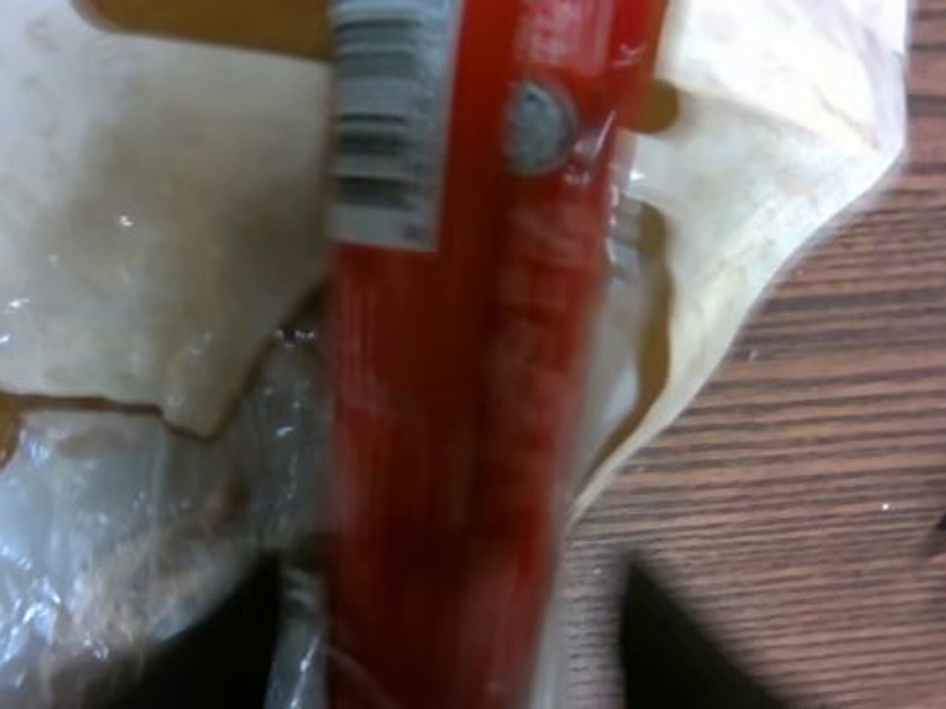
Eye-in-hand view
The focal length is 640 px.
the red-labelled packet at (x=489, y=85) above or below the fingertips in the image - above
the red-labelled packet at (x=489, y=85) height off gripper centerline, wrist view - 6.8 cm up
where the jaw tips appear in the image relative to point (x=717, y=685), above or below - above
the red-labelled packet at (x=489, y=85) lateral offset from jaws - 0.6 cm to the right
